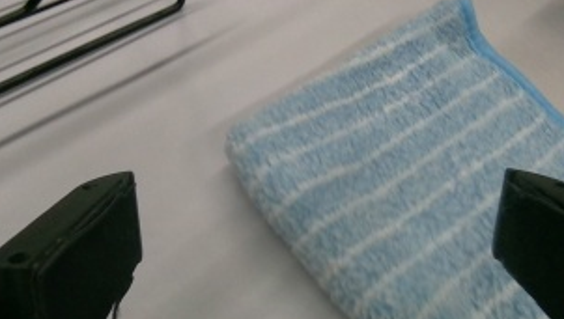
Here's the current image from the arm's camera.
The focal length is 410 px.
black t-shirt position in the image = not in the image
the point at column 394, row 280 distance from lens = 13.8 cm
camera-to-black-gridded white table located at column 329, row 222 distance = not found
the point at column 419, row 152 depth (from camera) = 16.9 cm
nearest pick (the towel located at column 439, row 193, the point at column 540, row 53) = the towel located at column 439, row 193
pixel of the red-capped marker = can't see any red-capped marker
